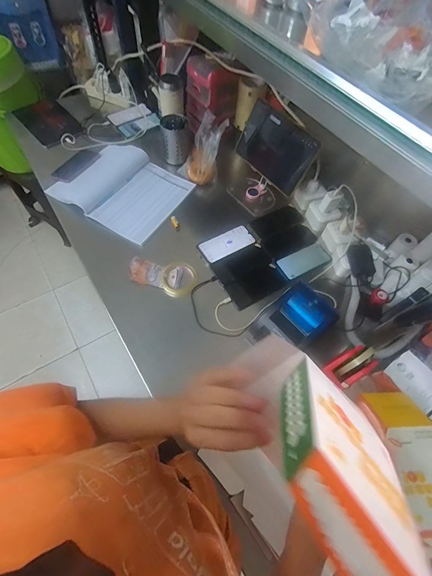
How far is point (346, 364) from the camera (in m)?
0.565
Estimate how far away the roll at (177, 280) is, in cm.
74.5
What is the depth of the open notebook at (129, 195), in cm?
86.5
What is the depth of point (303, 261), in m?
0.790
